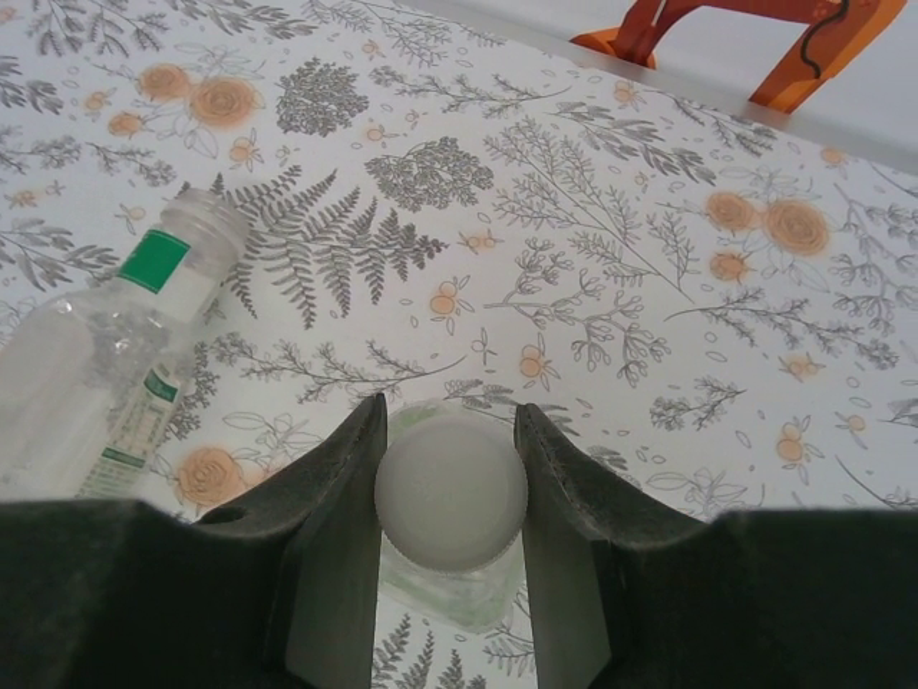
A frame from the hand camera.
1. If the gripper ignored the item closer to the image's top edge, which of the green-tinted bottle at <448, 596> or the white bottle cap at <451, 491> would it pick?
The green-tinted bottle
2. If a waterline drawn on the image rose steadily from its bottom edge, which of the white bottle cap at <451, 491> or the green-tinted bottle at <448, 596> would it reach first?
The green-tinted bottle
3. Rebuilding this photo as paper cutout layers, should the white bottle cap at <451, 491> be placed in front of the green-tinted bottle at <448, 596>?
Yes
